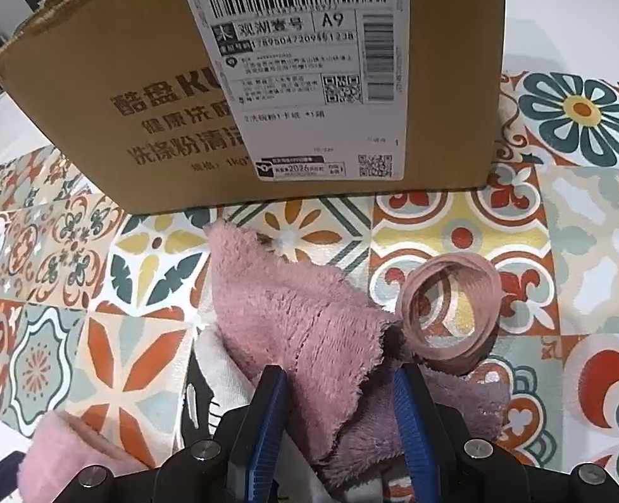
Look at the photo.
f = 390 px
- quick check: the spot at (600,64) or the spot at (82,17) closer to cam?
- The spot at (82,17)
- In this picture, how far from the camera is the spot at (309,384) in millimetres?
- 108 millimetres
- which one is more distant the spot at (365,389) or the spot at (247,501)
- The spot at (365,389)
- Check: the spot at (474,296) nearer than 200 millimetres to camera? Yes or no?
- Yes
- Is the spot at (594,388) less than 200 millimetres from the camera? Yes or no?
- Yes
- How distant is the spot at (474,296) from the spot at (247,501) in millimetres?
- 130 millimetres
